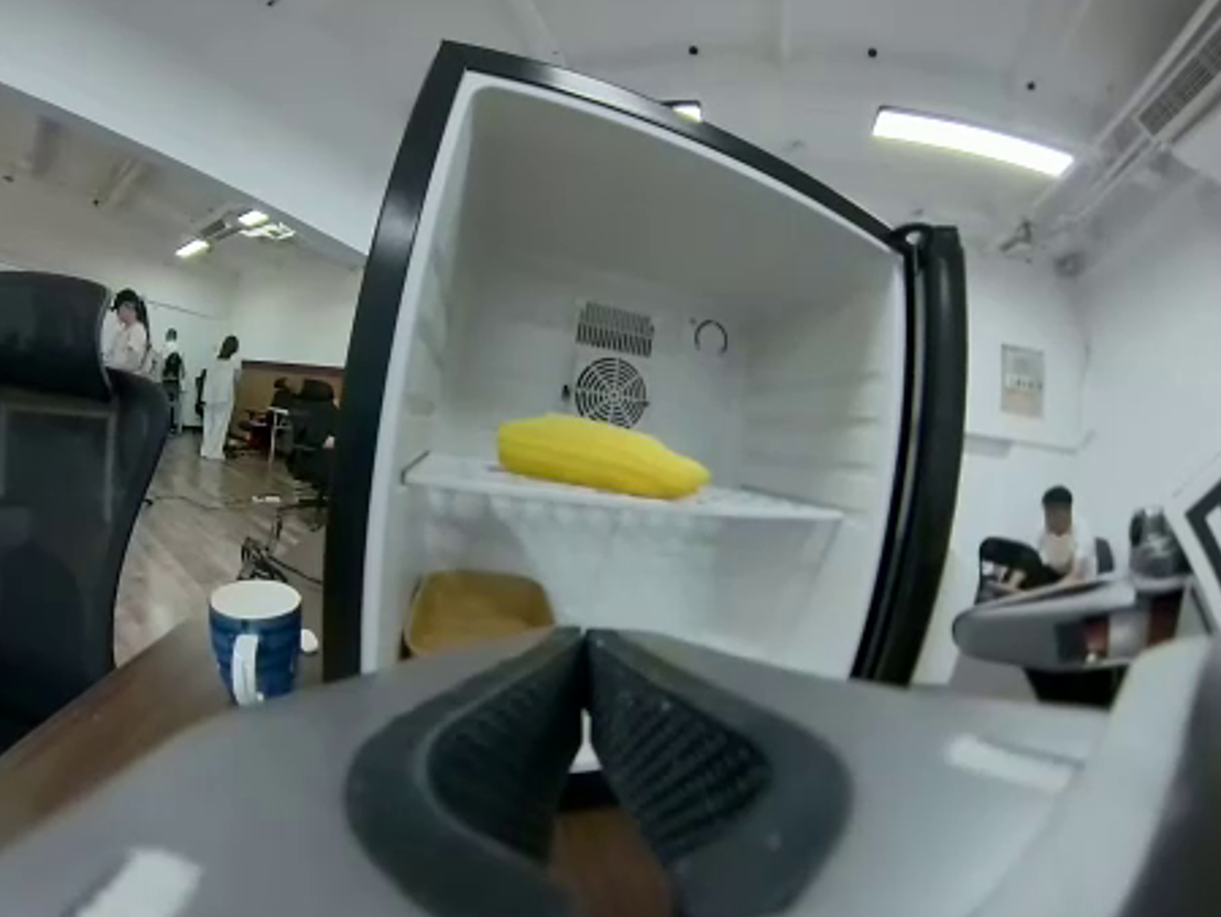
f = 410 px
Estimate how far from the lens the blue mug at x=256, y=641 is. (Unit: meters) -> Estimated at 0.245 m.
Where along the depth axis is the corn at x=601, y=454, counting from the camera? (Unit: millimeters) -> Its depth is about 292 mm.
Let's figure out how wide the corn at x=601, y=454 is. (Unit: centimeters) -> The corn at x=601, y=454: about 5.0 cm.
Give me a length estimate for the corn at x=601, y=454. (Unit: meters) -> I'd guess 0.163 m.
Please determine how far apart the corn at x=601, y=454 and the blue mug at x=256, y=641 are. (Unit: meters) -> Estimated: 0.301 m.
